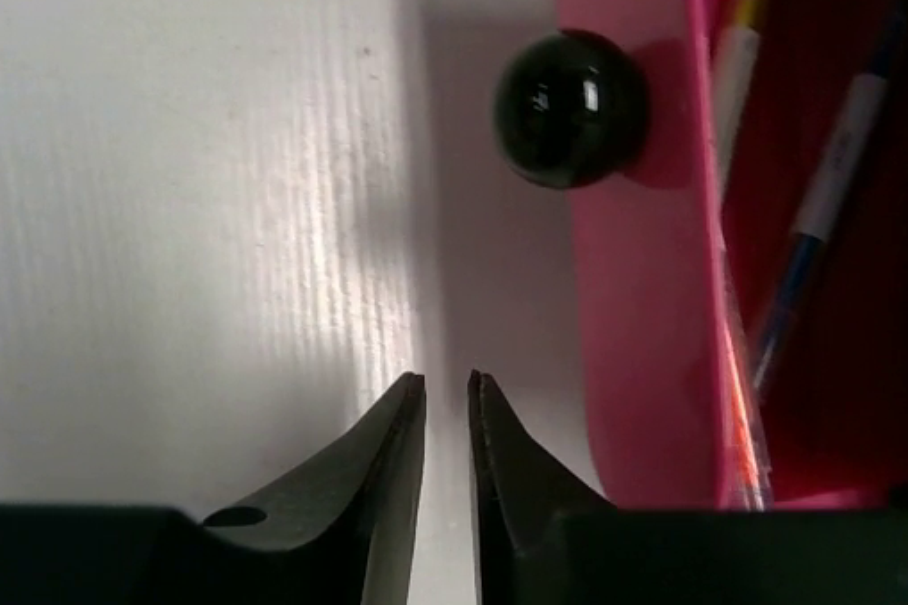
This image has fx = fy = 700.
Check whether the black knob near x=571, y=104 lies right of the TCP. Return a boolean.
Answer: True
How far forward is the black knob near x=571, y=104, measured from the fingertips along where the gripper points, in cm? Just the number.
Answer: 2.9
